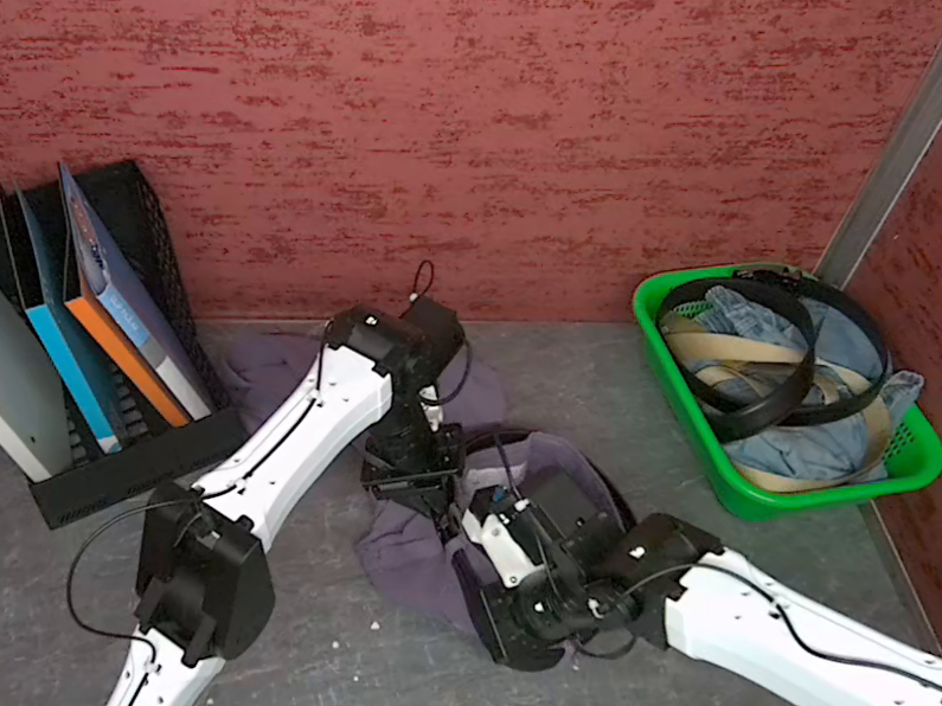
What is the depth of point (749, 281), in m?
1.13
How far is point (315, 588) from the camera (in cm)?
97.1
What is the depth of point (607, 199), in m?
1.10
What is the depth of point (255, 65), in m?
0.96
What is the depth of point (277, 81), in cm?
96.7
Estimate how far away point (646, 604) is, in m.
0.56
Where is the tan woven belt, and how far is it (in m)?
(689, 334), 1.143 m
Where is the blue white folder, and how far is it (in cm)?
(134, 293), 110.0 cm
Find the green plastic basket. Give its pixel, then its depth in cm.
(785, 397), 97.7 cm
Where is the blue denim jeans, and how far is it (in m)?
(824, 361), 1.033 m
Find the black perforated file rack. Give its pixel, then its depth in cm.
(115, 363), 91.4 cm
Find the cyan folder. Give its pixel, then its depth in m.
(43, 295), 0.822 m
